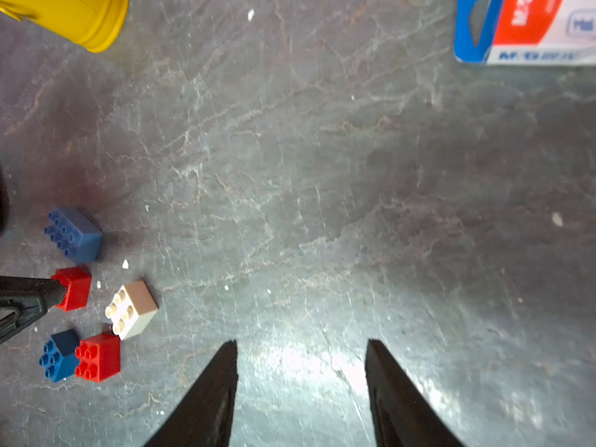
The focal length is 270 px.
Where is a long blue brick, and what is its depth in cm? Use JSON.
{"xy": [72, 234], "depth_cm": 26.6}
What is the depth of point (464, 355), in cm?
14.0
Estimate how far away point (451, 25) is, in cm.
15.0
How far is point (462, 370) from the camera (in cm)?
14.0
